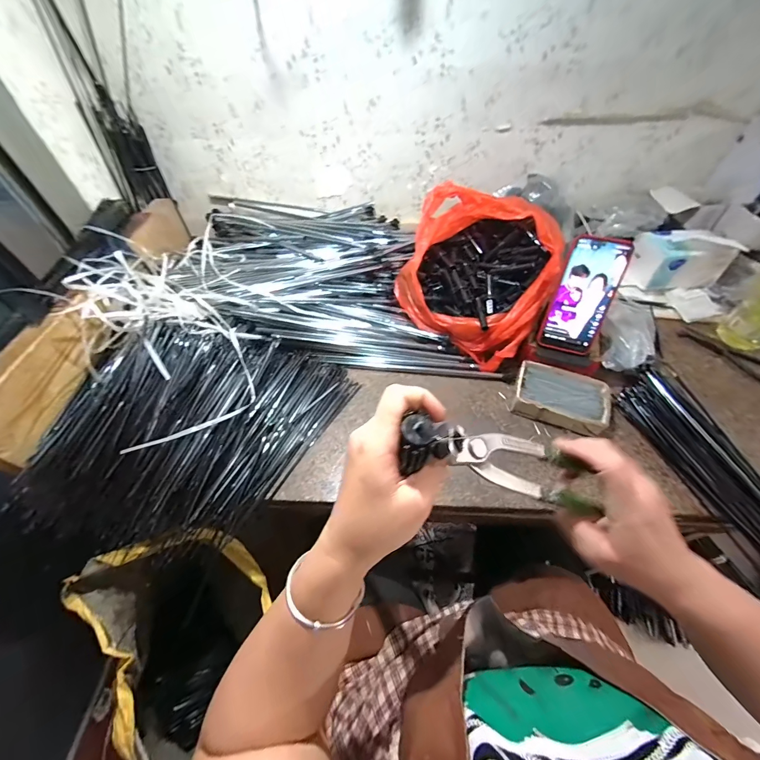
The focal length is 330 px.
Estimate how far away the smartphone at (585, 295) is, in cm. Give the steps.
Edges: (609, 237), (563, 352)
Physical span across the view: about 18.4 cm
Apparent span = sqrt((609 - 563)^2 + (352 - 237)^2) = 124 px
Distance = focal length * physical span / apparent span = 330 * 18.4 / 124 = 49.0 cm
